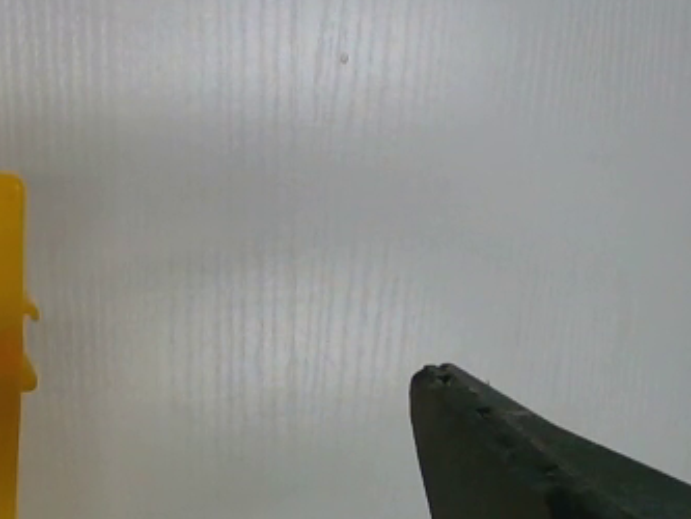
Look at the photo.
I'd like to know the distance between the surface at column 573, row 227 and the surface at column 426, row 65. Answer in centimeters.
8.7 centimeters.

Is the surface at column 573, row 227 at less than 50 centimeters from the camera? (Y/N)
Y.

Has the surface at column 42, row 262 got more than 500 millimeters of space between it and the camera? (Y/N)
N.

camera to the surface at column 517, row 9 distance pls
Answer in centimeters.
28.6 centimeters.

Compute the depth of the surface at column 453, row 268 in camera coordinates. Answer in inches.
11.5 inches.

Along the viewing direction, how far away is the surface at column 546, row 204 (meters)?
0.306 meters.

